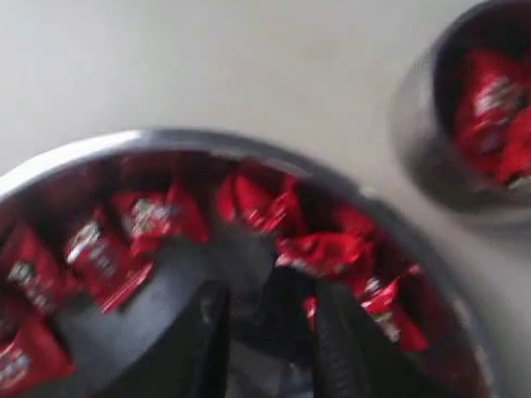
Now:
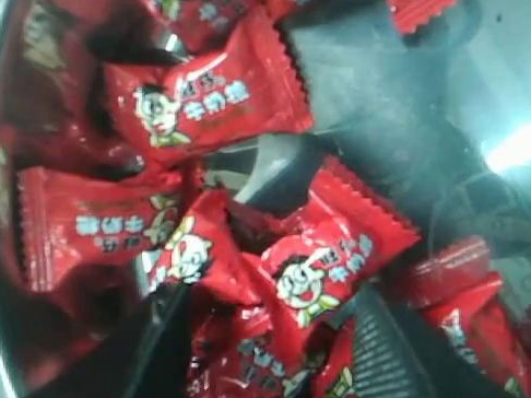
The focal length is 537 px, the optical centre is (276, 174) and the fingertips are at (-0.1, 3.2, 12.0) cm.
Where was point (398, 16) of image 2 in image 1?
[103, 304]
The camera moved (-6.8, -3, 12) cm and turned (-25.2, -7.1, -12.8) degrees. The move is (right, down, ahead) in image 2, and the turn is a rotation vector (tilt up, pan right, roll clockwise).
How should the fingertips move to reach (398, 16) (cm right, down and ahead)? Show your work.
Match in image 1: (103, 304)
Lens distortion: small
Without the rotation = (103, 304) rotated by (25.2, 7.1, 12.8) degrees = (176, 32)
Parallax in x = 176 - 398 = -222 px
Pixels from centre = 176 - 276 = -100 px
Depth = (focal length * move right - pixels from centre * move ahead) / parallax = (537 * (-6.8) - (-100) * 12) / (-222) = (-3651.6 - (-1200)) / (-222) = -2451.6 / (-222) = 11.0 cm
Right of the camera = (x - centre x) * depth / focal length = (398 - 276) * 11.0 / 537 = 2.5 cm
Down from the camera = (y - centre y) * depth / focal length = (16 - 174) * 11.0 / 537 = -3.2 cm
Offset = (right, down, depth) - fingertips = (2.5, -3.2, 11.0) - (-0.1, 3.2, 12.0) = (2.6, -6.4, -1.0) cm
If I closed now, would that point be between the fingertips? no
